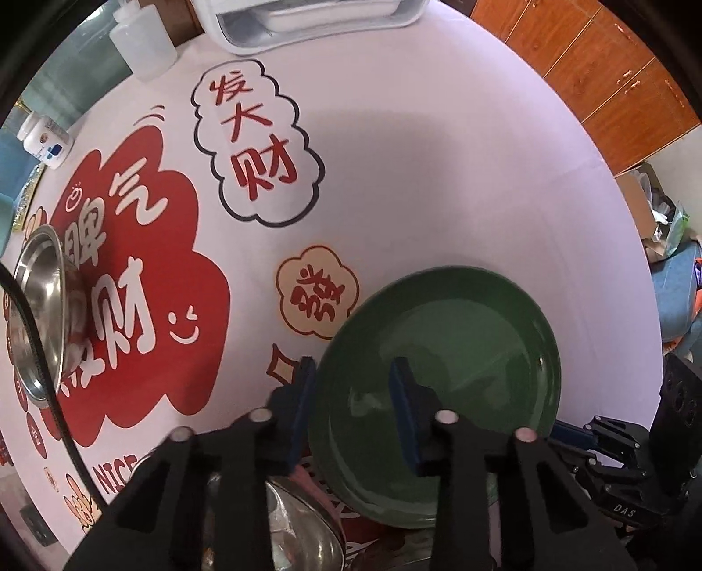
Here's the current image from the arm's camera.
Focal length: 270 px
(1) Could you tell me how far apart the point at (136, 304) and the point at (465, 195) really are?
A) 0.260 metres
B) 0.366 metres
Solution: A
(2) Along the viewing direction, how far away is the point at (232, 224)?
A) 0.166 metres
B) 0.083 metres
C) 0.331 metres
D) 0.042 metres
Solution: A
(3) Find the real distance, not the image one, between the point at (325, 250) and the point at (323, 450).
A) 0.026 metres
B) 0.056 metres
C) 0.121 metres
Solution: C
(4) What distance separates the point at (465, 195) from the camera?
A) 0.328 metres
B) 0.179 metres
Solution: B
(5) Can you tell how far the point at (332, 209) is from the camera?
A) 0.095 metres
B) 0.171 metres
Solution: B
(6) Which is at a greater distance from the camera, the point at (151, 276) or the point at (323, 450)?
A) the point at (151, 276)
B) the point at (323, 450)
Solution: A
